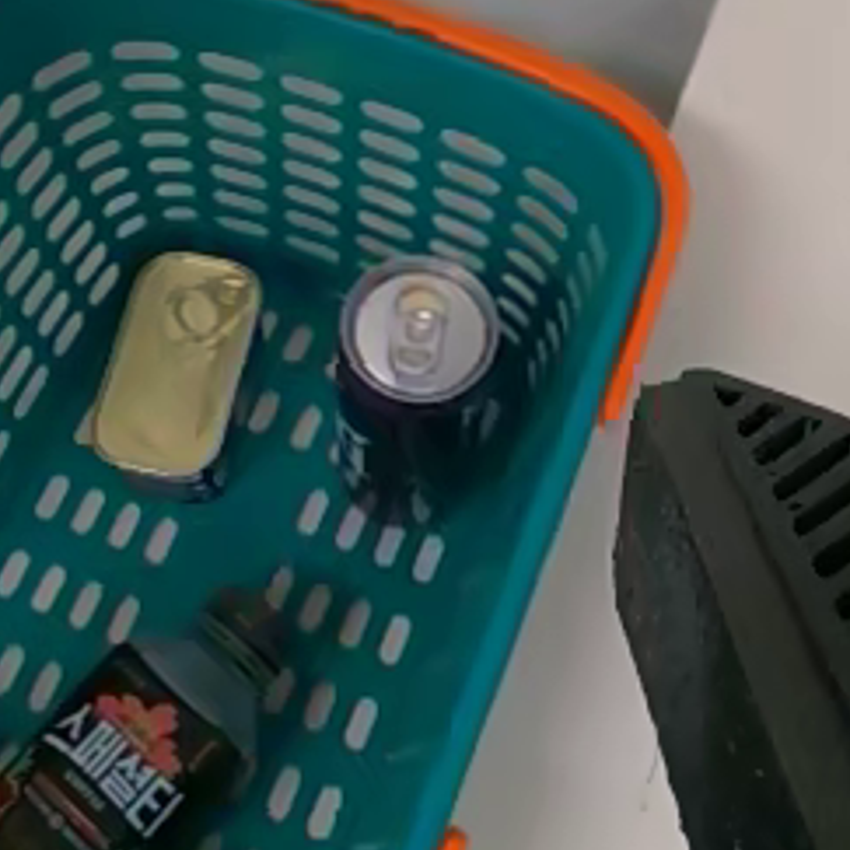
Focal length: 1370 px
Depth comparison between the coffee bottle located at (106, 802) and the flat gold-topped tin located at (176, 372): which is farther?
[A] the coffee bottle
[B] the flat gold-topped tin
[B]

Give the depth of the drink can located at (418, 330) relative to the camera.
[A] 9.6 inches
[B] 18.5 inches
[B]

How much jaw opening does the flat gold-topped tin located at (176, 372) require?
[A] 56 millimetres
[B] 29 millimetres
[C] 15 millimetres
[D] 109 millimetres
[A]

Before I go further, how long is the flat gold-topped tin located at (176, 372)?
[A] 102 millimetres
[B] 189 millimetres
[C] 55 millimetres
[A]

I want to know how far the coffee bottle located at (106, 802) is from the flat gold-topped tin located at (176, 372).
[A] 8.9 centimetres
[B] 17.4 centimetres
[B]

